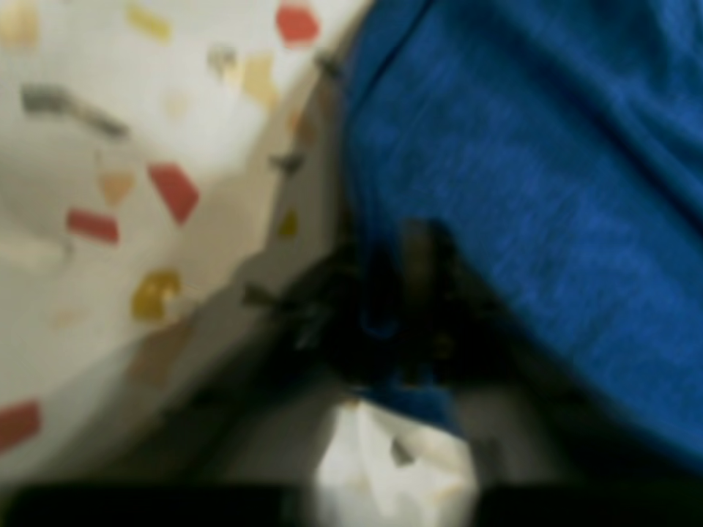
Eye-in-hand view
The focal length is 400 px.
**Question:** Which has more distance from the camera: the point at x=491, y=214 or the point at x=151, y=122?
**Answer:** point at x=491, y=214

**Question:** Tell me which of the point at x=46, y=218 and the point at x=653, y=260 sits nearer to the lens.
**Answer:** point at x=46, y=218

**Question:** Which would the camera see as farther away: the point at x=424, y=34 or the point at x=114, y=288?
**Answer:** point at x=424, y=34

